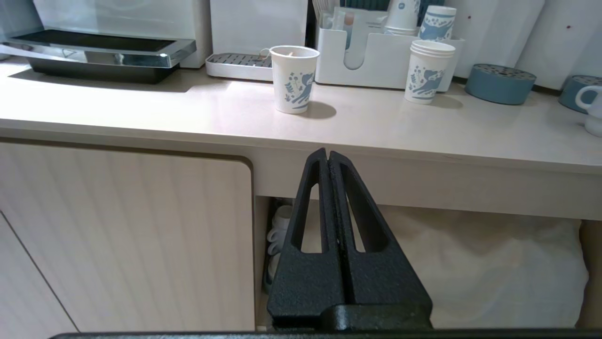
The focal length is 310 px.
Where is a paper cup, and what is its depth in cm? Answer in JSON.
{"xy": [293, 58], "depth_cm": 42.9}
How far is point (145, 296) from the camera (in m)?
0.610
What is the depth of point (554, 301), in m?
0.723
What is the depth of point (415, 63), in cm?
54.4
